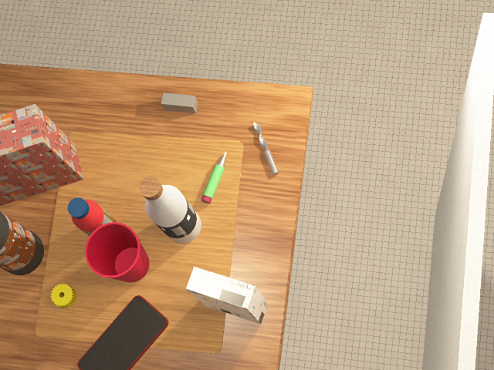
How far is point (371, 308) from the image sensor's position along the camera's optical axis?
88.44 inches

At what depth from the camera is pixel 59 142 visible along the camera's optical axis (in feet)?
4.775

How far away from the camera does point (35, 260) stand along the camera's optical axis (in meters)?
1.491

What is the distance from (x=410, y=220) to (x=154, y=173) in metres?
0.957

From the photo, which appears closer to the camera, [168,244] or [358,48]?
[168,244]

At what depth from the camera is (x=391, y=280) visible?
7.410ft

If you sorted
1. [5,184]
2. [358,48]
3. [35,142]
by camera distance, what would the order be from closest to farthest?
[35,142] < [5,184] < [358,48]

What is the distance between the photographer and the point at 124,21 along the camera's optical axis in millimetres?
2561

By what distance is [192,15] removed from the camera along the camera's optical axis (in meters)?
2.538

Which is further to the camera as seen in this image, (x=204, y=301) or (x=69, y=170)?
(x=69, y=170)

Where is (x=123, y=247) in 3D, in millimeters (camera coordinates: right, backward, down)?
(-201, -1485, 102)

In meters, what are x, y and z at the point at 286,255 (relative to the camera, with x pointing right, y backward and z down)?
(0.063, -1.461, 0.113)

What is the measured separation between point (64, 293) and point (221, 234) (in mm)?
268

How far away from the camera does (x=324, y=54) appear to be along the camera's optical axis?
96.51 inches

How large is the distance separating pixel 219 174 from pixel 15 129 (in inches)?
13.13

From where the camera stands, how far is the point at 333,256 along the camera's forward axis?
2.296 metres

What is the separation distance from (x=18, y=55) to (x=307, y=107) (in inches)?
51.54
